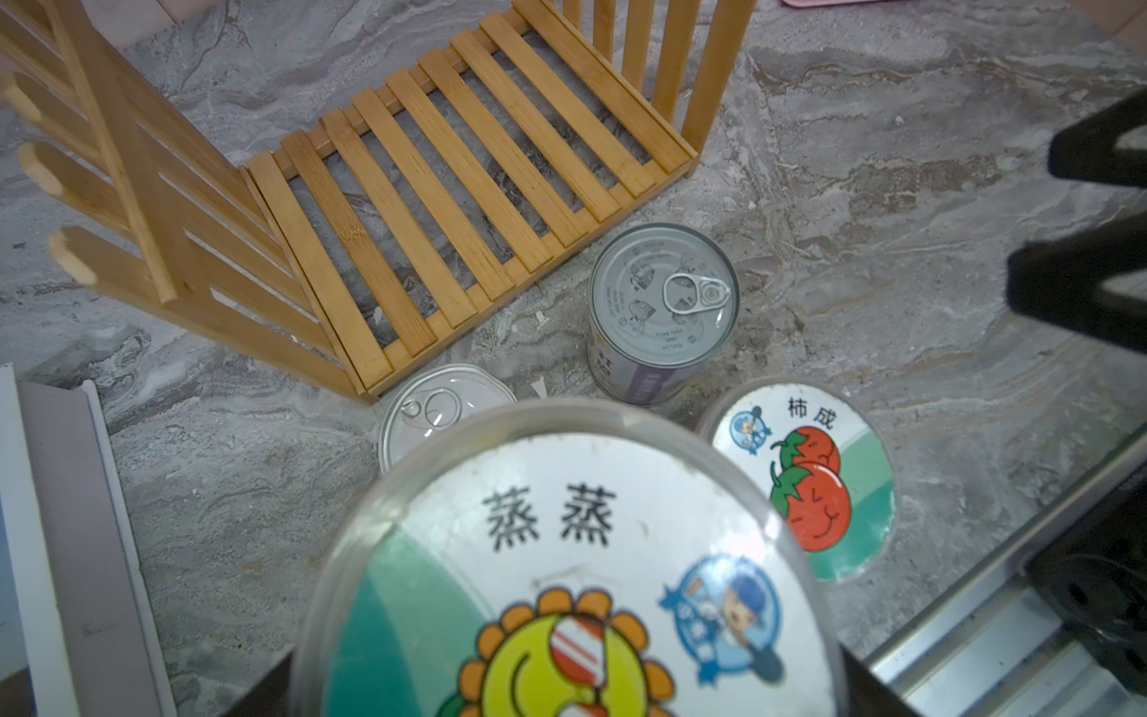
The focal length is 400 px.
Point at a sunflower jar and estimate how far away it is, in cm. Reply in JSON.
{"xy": [570, 558], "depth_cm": 6.1}
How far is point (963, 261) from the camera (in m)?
0.282
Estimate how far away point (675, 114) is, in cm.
32.1
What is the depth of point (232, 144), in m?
0.338
